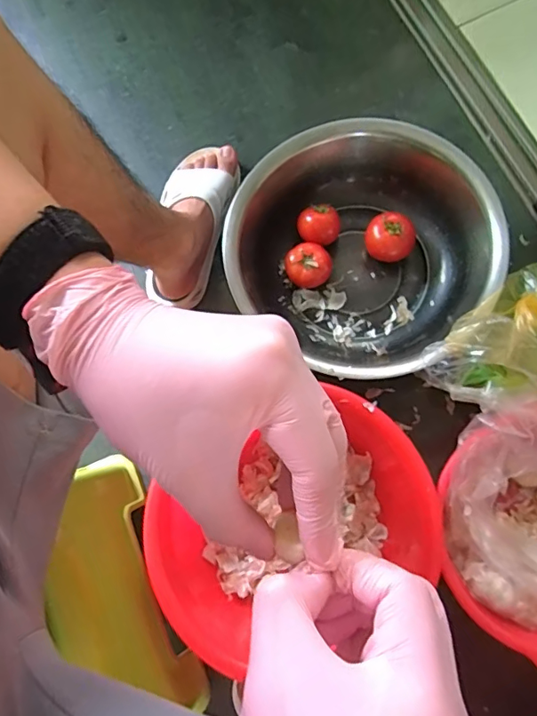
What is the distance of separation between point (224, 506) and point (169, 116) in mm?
838

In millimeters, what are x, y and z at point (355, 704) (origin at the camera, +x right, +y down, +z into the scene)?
(29, 114, 165)

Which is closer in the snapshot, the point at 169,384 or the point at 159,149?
the point at 169,384

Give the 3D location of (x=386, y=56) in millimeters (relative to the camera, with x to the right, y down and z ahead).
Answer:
(208, -534, 883)

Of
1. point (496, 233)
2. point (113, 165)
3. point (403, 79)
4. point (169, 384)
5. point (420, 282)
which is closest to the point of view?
point (169, 384)

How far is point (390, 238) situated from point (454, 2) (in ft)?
1.936

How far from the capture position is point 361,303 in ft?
2.520

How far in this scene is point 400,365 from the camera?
643mm

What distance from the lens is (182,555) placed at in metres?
0.589

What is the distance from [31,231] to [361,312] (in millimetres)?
612

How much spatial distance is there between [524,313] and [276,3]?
74.6 cm

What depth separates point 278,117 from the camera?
865 mm

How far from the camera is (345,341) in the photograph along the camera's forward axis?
74.8cm

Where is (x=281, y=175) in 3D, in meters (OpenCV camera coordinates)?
(0.019, -0.276, 0.754)

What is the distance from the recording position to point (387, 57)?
88.3cm

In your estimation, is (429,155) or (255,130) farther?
(255,130)

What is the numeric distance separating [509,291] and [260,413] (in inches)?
23.25

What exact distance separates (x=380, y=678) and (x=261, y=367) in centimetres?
11.4

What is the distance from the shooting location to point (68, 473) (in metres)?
0.425

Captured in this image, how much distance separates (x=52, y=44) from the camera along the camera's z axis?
921 mm

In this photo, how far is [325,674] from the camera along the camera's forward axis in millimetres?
171

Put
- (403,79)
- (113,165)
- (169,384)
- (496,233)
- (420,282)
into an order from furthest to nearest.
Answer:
(403,79), (420,282), (496,233), (113,165), (169,384)
